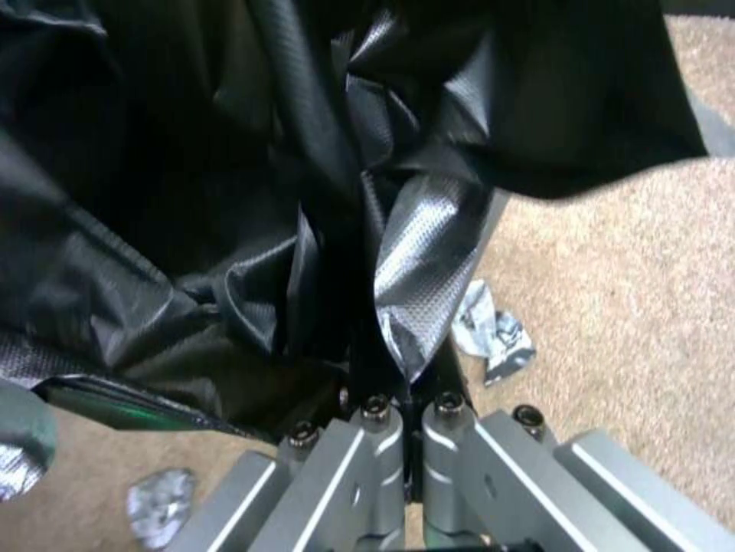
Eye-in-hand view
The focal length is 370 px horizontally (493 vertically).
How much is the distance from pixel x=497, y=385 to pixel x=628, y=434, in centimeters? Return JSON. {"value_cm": 12.1}
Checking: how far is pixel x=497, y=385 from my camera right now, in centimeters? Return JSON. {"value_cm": 35.2}
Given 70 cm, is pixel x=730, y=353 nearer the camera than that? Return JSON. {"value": true}
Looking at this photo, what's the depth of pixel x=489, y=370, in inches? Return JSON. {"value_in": 14.0}
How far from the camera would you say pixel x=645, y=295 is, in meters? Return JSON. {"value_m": 0.378}
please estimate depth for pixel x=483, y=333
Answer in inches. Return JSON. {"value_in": 14.4}
